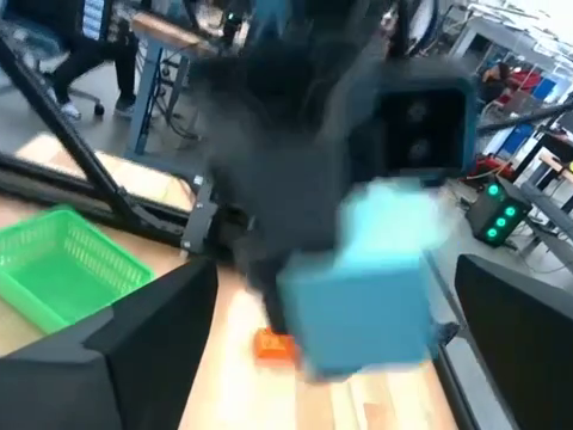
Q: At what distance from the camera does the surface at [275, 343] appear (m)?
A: approximately 0.485 meters
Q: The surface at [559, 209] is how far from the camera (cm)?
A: approximately 320.2 centimeters
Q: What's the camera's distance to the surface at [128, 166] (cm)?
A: approximately 68.2 centimeters
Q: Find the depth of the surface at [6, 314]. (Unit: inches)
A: approximately 16.0 inches
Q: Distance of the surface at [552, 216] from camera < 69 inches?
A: nope
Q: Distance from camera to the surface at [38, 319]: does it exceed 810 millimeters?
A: nope
